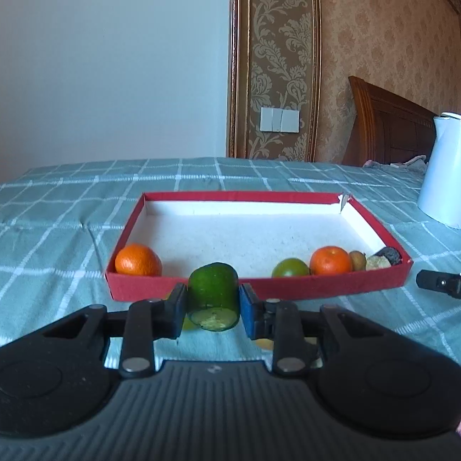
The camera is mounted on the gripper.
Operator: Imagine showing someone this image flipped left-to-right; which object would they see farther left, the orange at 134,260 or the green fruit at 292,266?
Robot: the green fruit
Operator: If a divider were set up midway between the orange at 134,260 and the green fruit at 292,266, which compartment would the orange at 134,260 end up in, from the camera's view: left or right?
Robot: left
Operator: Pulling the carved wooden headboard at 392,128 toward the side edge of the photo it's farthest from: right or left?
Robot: left
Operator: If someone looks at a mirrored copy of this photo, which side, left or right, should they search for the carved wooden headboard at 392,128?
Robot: left
